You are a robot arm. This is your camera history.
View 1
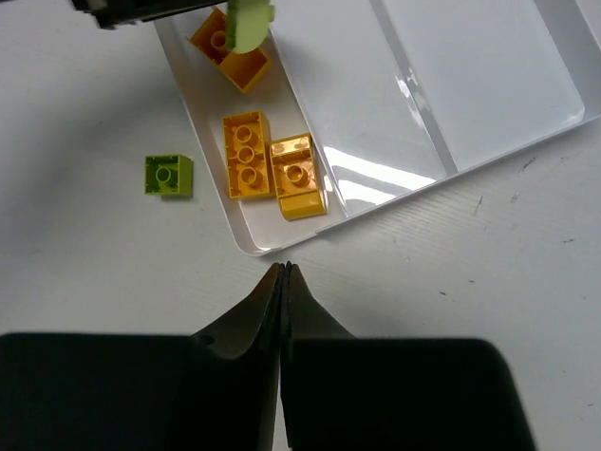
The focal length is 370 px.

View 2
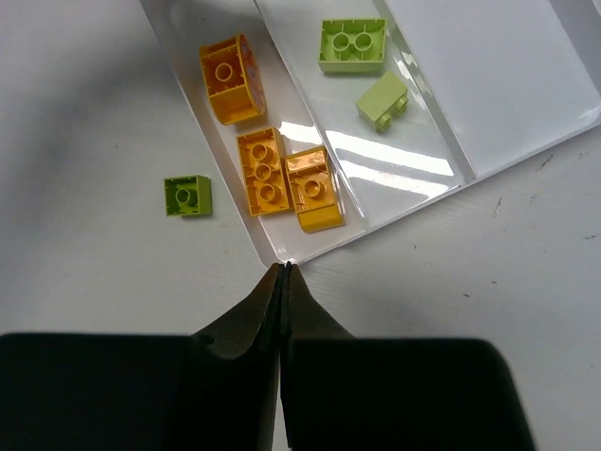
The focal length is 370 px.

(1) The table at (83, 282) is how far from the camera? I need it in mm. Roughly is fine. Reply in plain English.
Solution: Along the camera's viewing axis, the table at (83, 282) is 357 mm out.
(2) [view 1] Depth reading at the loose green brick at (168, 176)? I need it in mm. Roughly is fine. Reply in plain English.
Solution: Along the camera's viewing axis, the loose green brick at (168, 176) is 312 mm out.
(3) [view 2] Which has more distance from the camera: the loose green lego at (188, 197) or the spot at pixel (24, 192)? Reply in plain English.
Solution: Looking at the spot at pixel (24, 192) and the loose green lego at (188, 197), the one further back is the spot at pixel (24, 192).
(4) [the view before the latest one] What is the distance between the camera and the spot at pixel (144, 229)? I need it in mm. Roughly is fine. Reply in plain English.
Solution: Relative to the camera, the spot at pixel (144, 229) sits at a depth of 325 mm.
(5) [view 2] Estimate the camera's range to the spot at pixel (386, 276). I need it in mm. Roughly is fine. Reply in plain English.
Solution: The camera sees the spot at pixel (386, 276) at a depth of 289 mm.
